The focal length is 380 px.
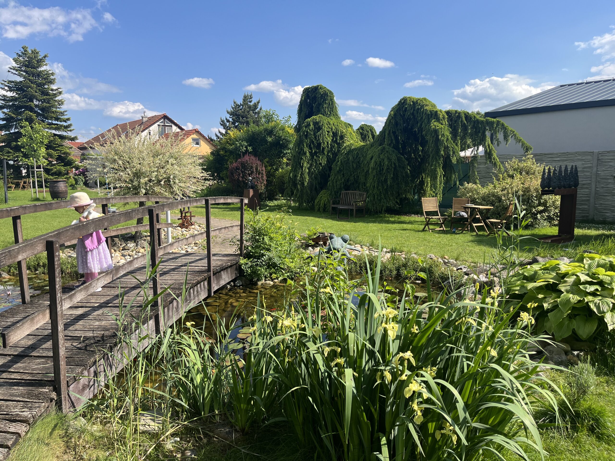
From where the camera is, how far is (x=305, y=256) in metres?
6.75

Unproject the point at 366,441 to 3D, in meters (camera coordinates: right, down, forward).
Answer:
(0.23, 0.83, 1.51)

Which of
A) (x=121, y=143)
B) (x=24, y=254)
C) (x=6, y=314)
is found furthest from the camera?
(x=121, y=143)

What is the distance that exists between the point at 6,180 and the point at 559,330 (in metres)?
22.8

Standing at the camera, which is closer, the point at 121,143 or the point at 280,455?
the point at 280,455

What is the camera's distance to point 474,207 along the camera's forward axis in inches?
399

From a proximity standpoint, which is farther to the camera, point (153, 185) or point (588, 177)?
point (588, 177)

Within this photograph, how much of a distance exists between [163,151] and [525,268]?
27.6ft

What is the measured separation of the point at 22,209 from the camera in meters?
3.79

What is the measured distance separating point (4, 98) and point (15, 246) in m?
41.1

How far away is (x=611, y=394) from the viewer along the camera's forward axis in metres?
2.52

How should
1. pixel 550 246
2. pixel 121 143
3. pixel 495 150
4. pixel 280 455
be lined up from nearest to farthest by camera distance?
1. pixel 280 455
2. pixel 550 246
3. pixel 121 143
4. pixel 495 150

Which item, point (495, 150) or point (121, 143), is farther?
point (495, 150)

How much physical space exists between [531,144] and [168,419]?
19210 millimetres

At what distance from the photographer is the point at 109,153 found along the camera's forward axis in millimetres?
9023

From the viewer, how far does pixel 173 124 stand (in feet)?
144

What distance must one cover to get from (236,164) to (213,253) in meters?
13.9

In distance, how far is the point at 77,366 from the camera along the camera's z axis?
2.62 meters

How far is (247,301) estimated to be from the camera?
564 centimetres

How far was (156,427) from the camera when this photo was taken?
7.09ft

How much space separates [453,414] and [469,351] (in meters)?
0.29

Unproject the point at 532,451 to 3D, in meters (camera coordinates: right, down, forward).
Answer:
(1.15, 1.13, 1.97)

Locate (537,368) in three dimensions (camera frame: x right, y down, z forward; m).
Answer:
(1.03, 0.62, 1.73)
